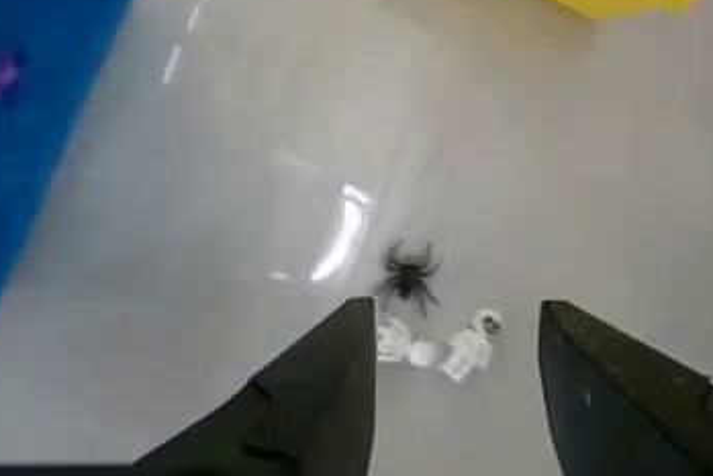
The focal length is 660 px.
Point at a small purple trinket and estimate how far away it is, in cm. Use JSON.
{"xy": [7, 64], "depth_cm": 24.5}
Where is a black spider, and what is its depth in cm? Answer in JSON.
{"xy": [409, 268], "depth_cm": 29.0}
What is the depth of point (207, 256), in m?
0.266
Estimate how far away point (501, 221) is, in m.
0.307
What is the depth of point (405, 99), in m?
0.297
